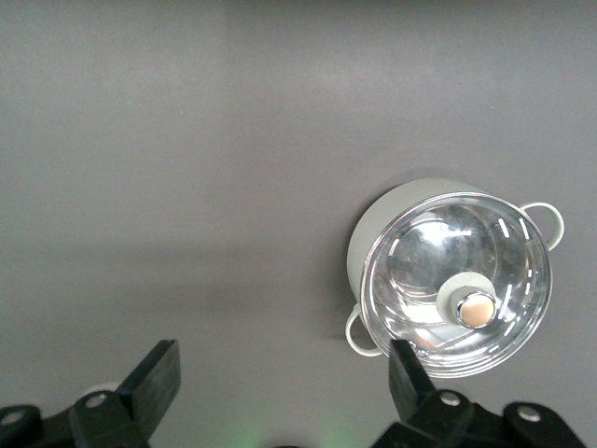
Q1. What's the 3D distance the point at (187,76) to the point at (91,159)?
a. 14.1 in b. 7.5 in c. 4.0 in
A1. b

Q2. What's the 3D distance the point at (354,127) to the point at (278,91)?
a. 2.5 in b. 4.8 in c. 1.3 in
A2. b

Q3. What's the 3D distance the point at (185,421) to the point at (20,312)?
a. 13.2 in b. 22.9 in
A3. a

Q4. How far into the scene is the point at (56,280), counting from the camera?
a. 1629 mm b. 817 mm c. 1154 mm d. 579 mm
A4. d

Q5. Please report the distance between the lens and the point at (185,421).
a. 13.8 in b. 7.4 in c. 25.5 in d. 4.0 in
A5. c

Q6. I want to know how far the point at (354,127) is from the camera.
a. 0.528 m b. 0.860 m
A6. a

